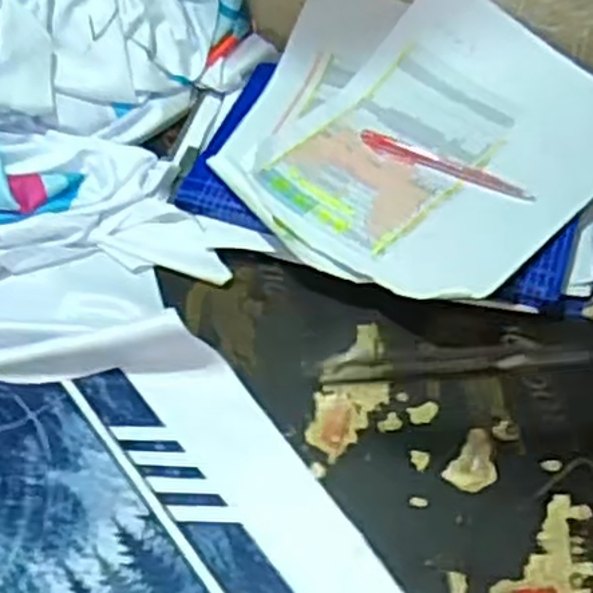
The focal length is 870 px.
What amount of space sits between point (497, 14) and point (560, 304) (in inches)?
9.86

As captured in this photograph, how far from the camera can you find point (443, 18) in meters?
0.724

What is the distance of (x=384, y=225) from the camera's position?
0.644 meters

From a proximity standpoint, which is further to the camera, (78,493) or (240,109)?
(240,109)

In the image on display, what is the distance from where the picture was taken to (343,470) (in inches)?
21.62

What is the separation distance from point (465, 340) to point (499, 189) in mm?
128

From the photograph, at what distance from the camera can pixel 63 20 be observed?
0.715m

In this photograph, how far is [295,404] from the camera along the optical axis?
0.578 m

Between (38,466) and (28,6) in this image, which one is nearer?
(38,466)

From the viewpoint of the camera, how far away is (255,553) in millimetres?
518

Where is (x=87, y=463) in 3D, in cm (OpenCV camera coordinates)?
(-13.2, 10.6, 55.2)

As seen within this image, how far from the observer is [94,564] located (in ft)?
1.681

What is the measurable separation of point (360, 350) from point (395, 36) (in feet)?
0.945

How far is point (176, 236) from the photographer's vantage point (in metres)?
0.657

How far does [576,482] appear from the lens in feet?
1.799

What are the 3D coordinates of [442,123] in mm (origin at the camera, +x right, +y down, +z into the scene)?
(116, -139, 708)

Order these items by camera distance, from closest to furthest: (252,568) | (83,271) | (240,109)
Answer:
1. (252,568)
2. (83,271)
3. (240,109)

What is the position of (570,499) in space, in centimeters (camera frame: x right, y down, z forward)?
(16.0, 11.8, 54.0)

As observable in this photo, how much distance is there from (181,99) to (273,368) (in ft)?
0.910

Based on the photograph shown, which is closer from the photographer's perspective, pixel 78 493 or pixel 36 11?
pixel 78 493

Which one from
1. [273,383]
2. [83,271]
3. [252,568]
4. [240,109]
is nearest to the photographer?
[252,568]

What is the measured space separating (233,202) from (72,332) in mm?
159

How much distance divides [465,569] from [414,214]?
25.2cm
